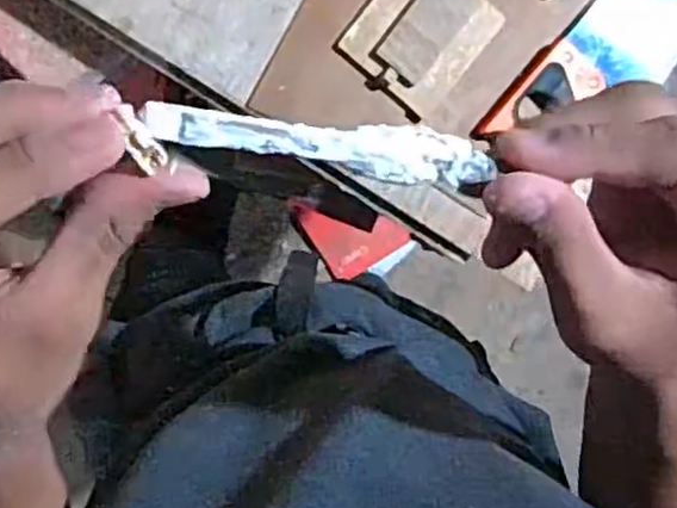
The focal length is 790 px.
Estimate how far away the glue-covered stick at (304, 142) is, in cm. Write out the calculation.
Edge pixels: (144, 126), (495, 165)
Actual size ≈ 9.6 cm
Size in pixels = √((495 − 144)² + (165 − 126)²) = 353 px
Depth = focal length × actual size / size in pixels = 790 × 9.6 / 353 = 21.5 cm
